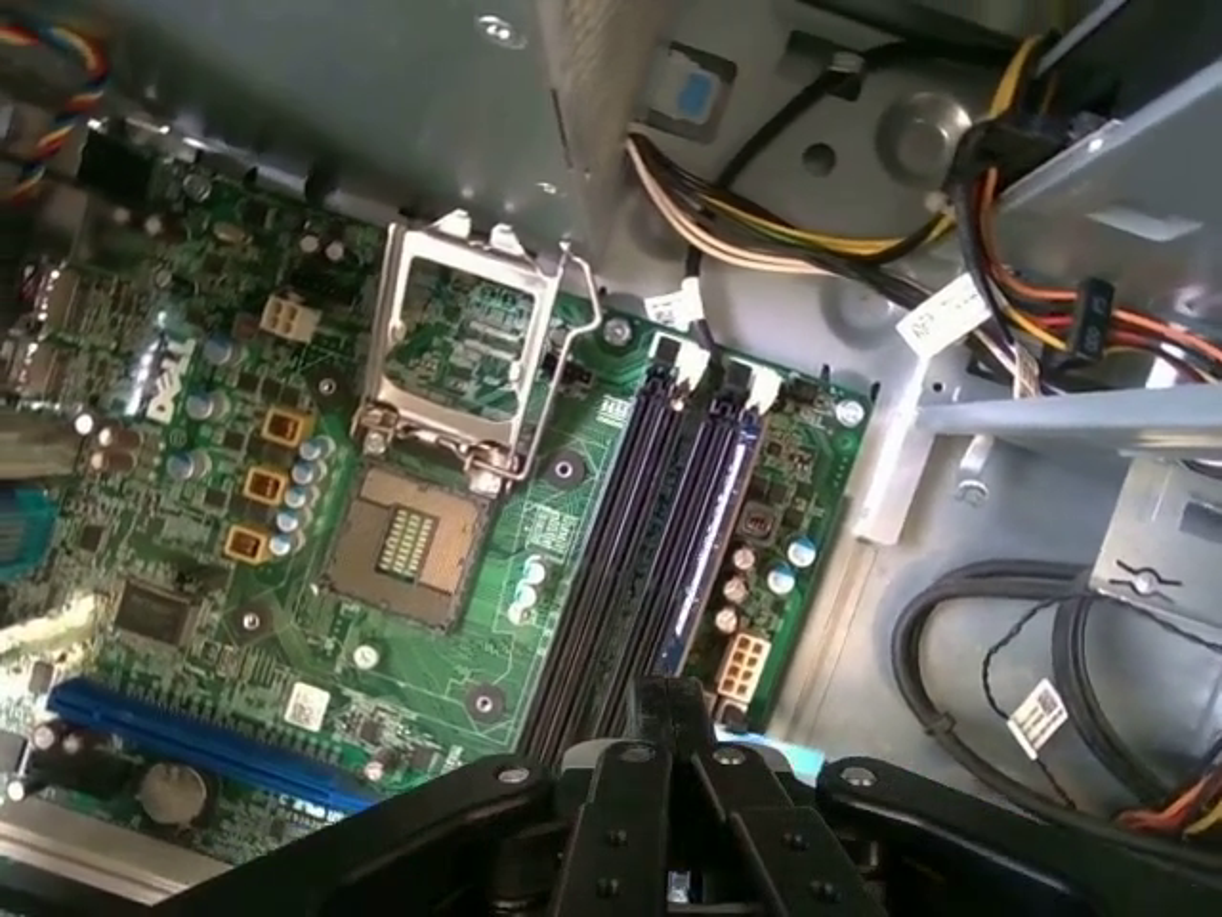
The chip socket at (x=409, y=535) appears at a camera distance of 8.9 inches.
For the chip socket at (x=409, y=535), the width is 1.6 inches.
